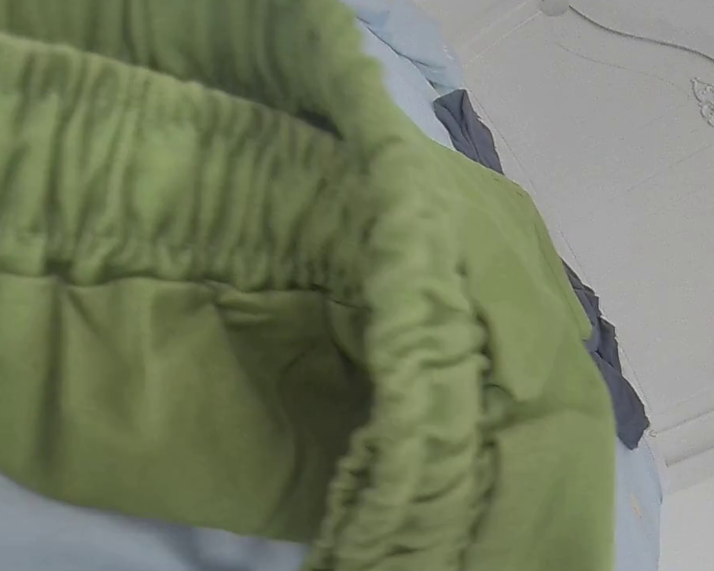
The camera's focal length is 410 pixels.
For the spot at pixel (620, 230) versus the spot at pixel (696, 529), closer to the camera is the spot at pixel (696, 529).
Depth-wise, of the spot at pixel (622, 114) and the spot at pixel (506, 161), the nearer is the spot at pixel (622, 114).
Measured from the camera, the farther of the spot at pixel (699, 510) and the spot at pixel (649, 387) is the spot at pixel (649, 387).
The photo places the spot at pixel (525, 133) at a depth of 107.1 cm.
The estimated distance from the spot at pixel (699, 510) to the spot at pixel (620, 230) is 65.0 cm.
The distance from the spot at pixel (525, 133) to the spot at pixel (696, 529) is 105.6 cm.
